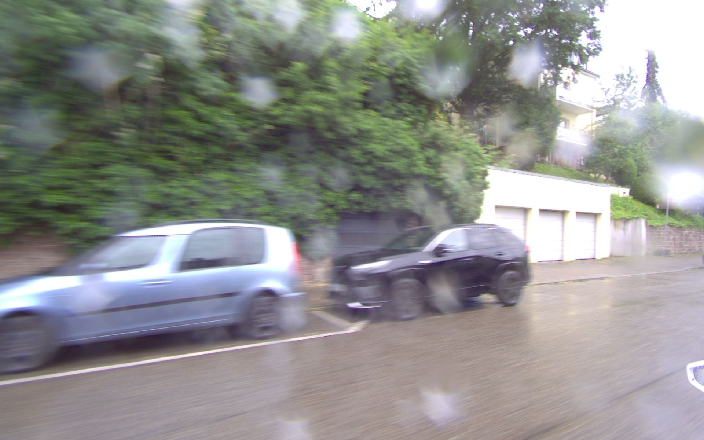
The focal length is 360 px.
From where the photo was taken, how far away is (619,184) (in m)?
28.9

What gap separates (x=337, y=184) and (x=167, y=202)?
14.6 ft

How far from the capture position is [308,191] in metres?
9.67

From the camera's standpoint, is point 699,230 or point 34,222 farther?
point 699,230

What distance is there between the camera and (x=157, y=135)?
8112 millimetres

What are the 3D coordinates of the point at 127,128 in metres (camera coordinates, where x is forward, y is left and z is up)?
(7.33, 4.62, 1.83)

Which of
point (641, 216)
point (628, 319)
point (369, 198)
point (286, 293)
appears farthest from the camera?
point (641, 216)

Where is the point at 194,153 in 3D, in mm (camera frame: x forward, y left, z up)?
(8332, 3685, 1544)

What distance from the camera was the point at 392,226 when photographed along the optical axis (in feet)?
39.5

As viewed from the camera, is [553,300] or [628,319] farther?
[553,300]

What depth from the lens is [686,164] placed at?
28.3 meters

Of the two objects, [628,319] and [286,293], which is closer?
[286,293]

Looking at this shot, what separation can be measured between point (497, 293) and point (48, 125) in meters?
9.09

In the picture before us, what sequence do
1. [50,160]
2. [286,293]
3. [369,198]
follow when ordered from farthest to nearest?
[369,198] → [50,160] → [286,293]

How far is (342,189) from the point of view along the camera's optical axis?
1044 cm

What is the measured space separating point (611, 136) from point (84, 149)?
29959mm

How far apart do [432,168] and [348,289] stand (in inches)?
261

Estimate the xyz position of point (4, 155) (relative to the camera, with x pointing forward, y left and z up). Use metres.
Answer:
(6.64, 6.44, 1.18)

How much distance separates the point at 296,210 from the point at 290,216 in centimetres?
21

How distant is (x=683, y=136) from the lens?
31.8 metres

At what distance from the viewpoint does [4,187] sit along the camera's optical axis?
6706 millimetres

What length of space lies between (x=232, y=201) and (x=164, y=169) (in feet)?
5.39

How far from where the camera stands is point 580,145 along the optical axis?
108 feet
